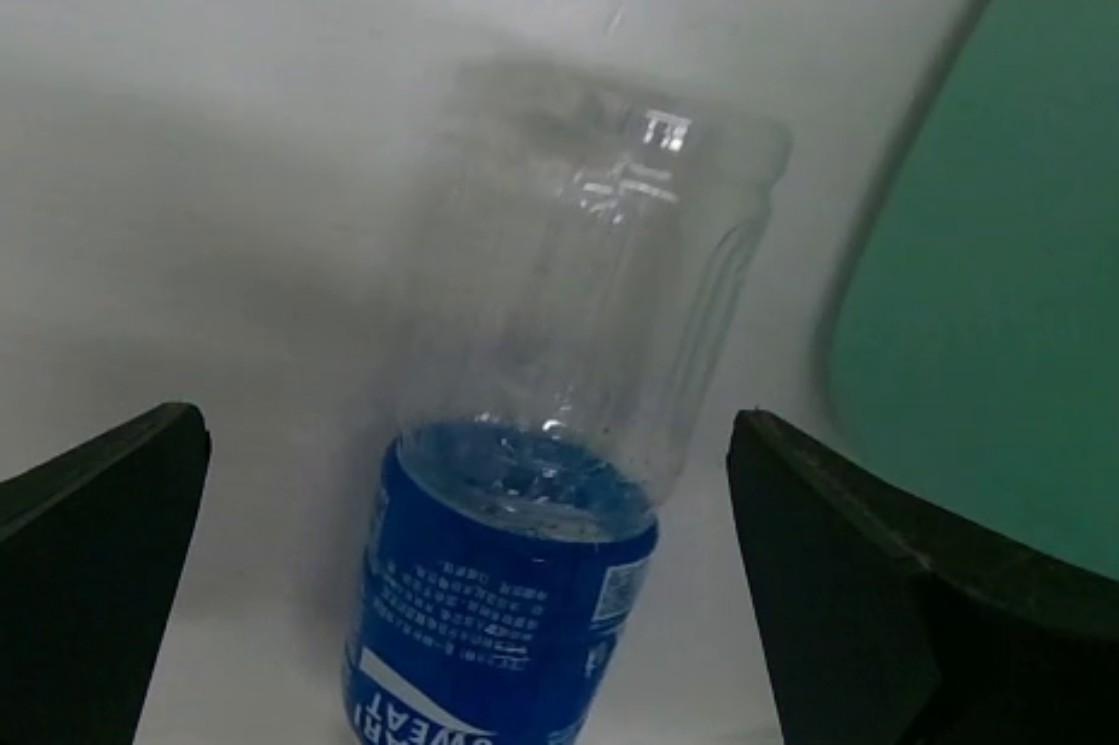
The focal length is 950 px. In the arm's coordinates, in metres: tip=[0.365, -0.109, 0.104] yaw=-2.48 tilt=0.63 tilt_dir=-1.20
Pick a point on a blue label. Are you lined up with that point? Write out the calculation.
Blue label: pixel (526, 603)
Spot straight below the gripper: (401, 287)
Gap right in the image ~ 0.019 m
Gap up in the image ~ -0.055 m
Image right, in the arm's axes = (cos(yaw), sin(yaw)) = (cos(-2.48), sin(-2.48)) = (-0.789, -0.614)
Image up, in the arm's axes = (-sin(yaw), cos(yaw)) = (0.614, -0.789)
Move = gap right * image right + gap up * image up = 0.019 * (-0.789, -0.614) + (-0.055) * (0.614, -0.789) = (-0.049, 0.032) m
New position = tip + move = (0.365, -0.109) + (-0.049, 0.032) = (0.316, -0.077) m
Distance to move = sqrt((-0.049)**2 + 0.032**2) = 0.059 m
Lined up (within 0.02 m)? 0.059 >= 0.02, so no
